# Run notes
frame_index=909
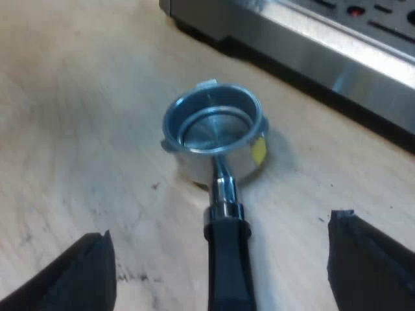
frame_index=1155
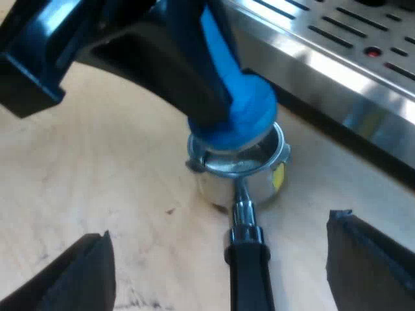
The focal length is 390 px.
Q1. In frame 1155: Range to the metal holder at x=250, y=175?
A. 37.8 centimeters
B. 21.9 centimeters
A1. B

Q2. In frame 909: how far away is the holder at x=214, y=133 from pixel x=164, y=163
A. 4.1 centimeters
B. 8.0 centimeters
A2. A

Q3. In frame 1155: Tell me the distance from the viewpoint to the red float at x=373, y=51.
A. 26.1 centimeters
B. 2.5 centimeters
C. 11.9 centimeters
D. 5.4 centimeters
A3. A

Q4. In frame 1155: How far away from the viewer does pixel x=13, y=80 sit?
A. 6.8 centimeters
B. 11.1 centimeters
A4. B

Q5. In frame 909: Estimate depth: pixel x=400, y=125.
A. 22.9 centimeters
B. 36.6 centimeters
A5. A

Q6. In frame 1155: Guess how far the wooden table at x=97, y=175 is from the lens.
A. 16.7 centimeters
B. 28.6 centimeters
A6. B

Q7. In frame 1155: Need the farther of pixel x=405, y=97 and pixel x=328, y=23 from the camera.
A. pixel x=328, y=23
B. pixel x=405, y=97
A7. A

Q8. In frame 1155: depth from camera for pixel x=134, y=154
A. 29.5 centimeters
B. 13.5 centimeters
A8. A

